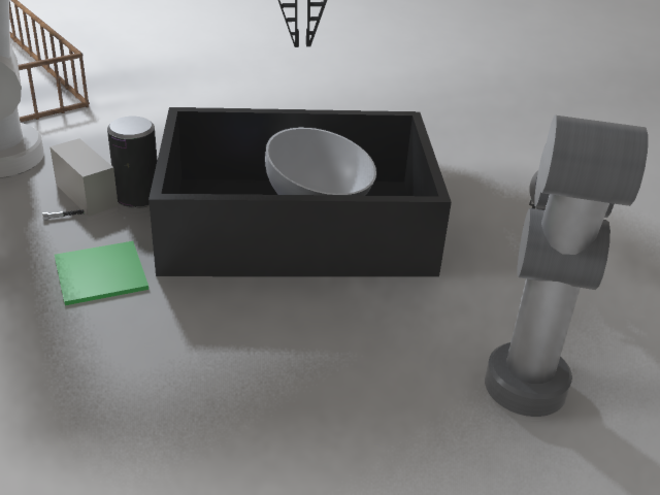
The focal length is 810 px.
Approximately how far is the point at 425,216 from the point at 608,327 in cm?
27.3

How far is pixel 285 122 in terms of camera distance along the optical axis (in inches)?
48.30

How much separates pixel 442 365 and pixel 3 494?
49.3cm

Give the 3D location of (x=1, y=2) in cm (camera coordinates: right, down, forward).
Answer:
(-46.3, -34.5, 114.5)

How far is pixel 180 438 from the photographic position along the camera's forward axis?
851 millimetres

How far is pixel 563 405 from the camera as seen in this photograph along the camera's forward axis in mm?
919

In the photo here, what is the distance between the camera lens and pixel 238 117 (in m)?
1.22

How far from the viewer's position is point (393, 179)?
1298 mm

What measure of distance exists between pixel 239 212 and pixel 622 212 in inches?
24.31

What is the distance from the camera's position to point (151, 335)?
0.98 metres

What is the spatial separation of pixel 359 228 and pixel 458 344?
195 millimetres

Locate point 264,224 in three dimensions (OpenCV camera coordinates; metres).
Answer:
(-0.084, -0.030, 1.036)

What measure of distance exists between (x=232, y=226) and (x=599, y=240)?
1.506 feet

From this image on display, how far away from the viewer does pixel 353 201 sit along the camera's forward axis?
102.5 cm

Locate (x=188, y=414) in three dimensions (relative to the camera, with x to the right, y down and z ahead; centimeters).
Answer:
(-15.4, 18.0, 88.0)

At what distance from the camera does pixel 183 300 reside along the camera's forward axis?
1.04 meters

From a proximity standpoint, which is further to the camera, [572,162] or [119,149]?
[119,149]

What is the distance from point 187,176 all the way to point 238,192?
0.09 m

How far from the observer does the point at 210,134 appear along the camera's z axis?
1231 mm
